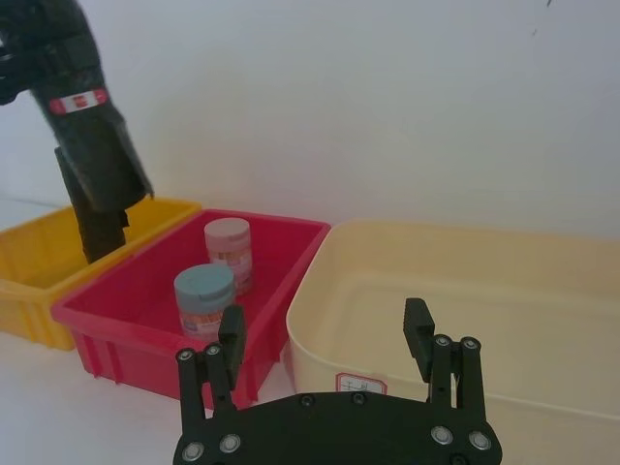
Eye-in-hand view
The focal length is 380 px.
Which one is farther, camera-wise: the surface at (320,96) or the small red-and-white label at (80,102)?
The surface at (320,96).
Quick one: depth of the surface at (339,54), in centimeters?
43.8 centimeters.
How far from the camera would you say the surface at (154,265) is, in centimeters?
41.5 centimeters.
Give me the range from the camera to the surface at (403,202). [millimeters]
490 millimeters.
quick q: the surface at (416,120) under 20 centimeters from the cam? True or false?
False.
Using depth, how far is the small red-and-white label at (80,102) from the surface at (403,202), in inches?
14.3 inches.
